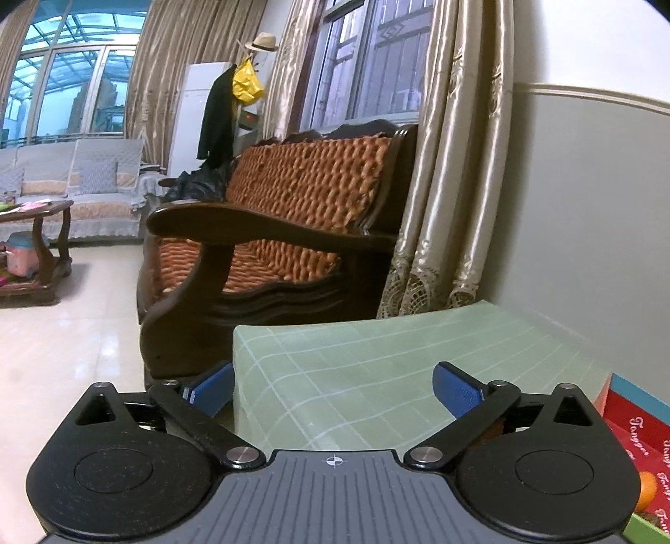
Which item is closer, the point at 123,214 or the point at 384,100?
the point at 384,100

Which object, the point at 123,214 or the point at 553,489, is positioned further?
the point at 123,214

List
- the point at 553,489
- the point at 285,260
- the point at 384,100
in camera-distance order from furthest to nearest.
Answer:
the point at 384,100 → the point at 285,260 → the point at 553,489

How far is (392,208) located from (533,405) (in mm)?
718

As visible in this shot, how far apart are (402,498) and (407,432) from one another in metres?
0.19

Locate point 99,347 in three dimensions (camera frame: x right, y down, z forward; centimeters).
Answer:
(-83.1, 20.5, 86.6)

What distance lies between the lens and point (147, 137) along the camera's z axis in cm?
239.7

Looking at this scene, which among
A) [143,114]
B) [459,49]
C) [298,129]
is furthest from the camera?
[143,114]

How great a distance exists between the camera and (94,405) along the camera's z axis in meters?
0.07

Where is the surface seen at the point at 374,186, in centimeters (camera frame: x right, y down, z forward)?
(10.2, -26.1, 75.9)

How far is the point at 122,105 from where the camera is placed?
2206mm

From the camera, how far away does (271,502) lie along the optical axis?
0.05 metres

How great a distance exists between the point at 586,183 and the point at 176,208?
0.76 m

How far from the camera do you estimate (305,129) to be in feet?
5.50

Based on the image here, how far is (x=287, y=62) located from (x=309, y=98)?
28.2 cm

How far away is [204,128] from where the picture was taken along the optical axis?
1778 millimetres

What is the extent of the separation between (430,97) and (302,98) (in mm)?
1307

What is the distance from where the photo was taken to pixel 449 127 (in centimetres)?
55.5

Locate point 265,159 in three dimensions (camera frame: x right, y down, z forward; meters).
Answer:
(-0.355, -0.674, 1.503)

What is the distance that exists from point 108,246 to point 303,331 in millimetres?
2200

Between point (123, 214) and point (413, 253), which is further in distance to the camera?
point (123, 214)

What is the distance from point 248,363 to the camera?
0.941ft

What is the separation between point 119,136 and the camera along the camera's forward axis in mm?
2297
